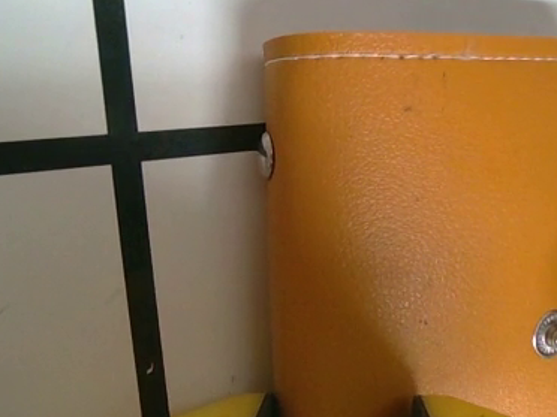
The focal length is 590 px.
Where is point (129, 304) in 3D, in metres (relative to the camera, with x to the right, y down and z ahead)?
(-0.020, 0.013, 0.084)

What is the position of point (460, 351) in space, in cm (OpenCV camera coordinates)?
(2.9, 2.3, 9.2)

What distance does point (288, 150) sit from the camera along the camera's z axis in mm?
80

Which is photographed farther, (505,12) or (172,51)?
(505,12)

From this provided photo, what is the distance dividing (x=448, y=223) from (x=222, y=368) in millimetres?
41

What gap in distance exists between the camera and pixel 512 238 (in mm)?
94

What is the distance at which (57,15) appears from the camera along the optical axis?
76 mm

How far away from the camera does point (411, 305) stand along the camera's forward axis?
3.44 inches

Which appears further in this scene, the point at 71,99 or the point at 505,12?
the point at 505,12

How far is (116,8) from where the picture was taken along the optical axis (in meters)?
0.079

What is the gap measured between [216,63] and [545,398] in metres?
0.081

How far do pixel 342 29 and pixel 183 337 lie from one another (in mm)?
54

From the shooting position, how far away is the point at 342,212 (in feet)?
0.265

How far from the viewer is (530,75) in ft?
0.299

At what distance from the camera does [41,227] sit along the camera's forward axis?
0.077m

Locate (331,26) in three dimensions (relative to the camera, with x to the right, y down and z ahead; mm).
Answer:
(9, -29, 94)

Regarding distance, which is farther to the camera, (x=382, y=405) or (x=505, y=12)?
(x=505, y=12)

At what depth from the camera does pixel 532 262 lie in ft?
0.318

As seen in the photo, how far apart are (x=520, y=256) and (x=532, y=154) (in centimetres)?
1.7

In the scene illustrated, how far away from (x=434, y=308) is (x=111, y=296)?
0.047 m

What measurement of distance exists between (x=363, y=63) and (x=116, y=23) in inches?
1.29
